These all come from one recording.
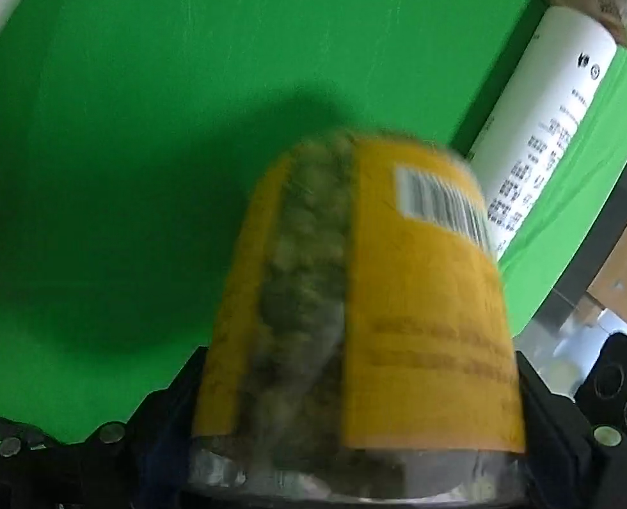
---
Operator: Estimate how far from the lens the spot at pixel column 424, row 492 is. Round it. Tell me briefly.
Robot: The depth is 6 cm.
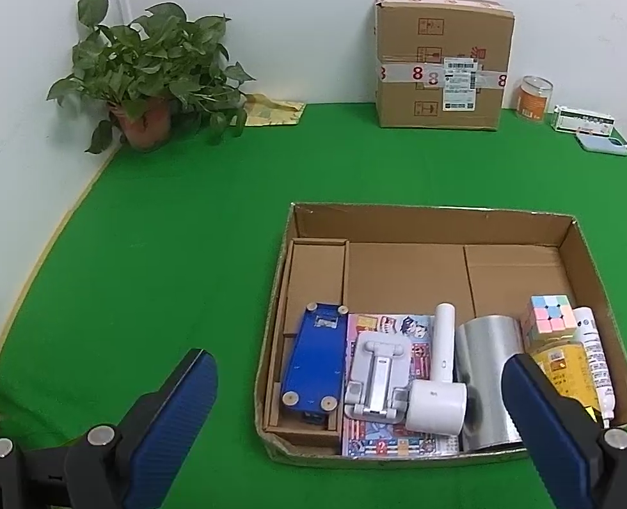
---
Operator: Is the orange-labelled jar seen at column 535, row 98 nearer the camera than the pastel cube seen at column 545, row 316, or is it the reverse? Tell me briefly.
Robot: The pastel cube is closer to the camera.
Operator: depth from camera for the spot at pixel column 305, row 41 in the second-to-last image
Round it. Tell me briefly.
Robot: The depth is 10 cm.
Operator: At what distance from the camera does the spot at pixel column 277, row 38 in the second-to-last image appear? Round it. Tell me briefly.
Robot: 10 cm or so.
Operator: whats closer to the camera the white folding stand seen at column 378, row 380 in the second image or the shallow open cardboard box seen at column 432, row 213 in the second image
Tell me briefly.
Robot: I'd say the white folding stand.
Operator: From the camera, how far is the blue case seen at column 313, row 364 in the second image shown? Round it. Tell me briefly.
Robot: I'd say 43 cm.
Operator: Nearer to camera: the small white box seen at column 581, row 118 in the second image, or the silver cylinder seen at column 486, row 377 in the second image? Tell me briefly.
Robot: The silver cylinder sits closer.
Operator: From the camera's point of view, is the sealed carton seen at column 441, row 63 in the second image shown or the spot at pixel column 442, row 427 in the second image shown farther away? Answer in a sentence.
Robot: My answer is the sealed carton seen at column 441, row 63 in the second image shown.
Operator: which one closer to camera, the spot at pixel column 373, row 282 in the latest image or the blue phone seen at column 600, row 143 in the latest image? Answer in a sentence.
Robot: The spot at pixel column 373, row 282 in the latest image is nearer the lens.
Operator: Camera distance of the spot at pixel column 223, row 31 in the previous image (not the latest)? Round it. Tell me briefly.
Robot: Looks like 9 cm.
